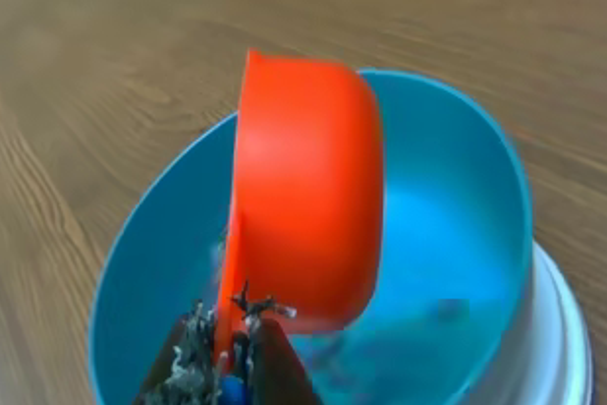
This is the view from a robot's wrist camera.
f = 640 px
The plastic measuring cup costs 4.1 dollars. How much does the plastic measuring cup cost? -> 4.1 dollars
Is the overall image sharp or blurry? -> Blurry
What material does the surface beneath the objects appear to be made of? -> Wood
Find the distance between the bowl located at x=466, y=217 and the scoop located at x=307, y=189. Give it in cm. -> ~15.9 cm.
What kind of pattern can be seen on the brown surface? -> It has a pattern of streaky grain lines.
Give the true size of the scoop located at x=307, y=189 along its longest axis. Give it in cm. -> ~5.7 cm.
